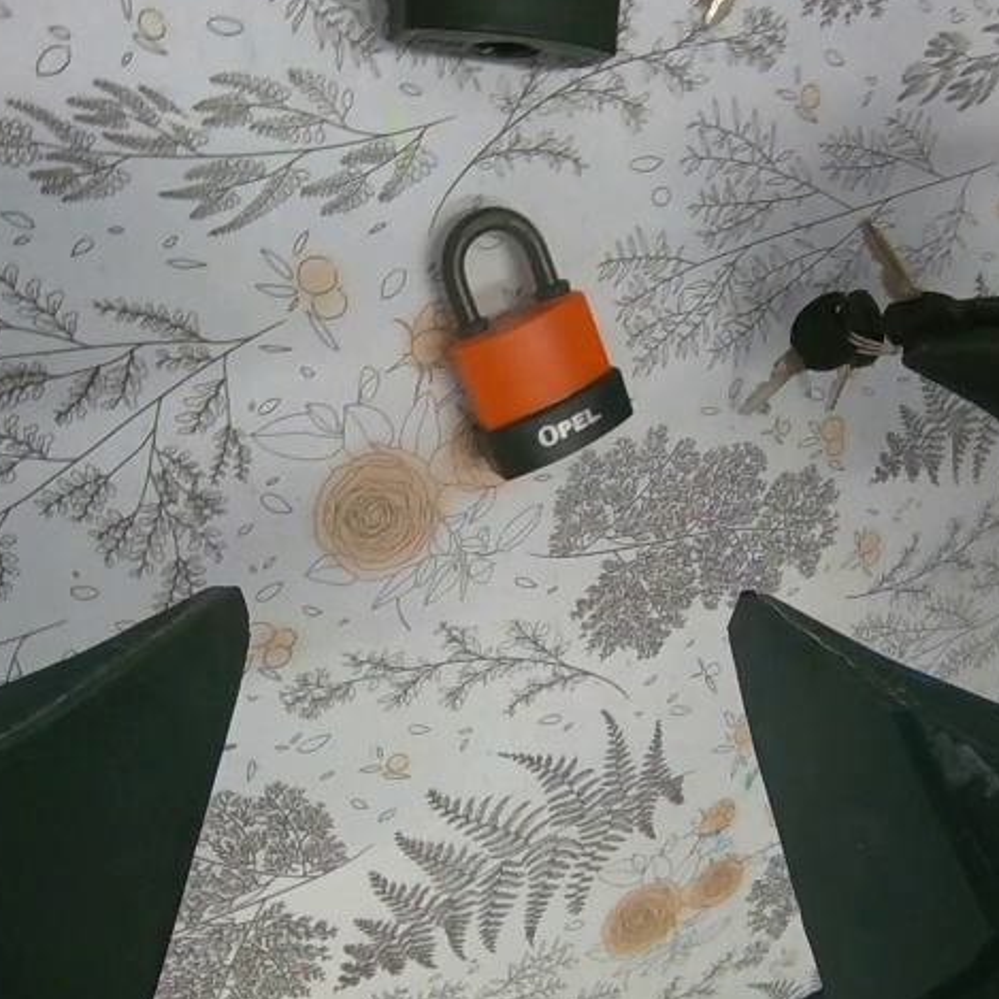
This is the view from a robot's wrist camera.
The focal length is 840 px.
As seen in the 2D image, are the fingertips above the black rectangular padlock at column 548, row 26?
No
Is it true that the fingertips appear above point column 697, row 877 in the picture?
Yes
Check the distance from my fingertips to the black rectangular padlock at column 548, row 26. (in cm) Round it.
Roughly 14 centimeters
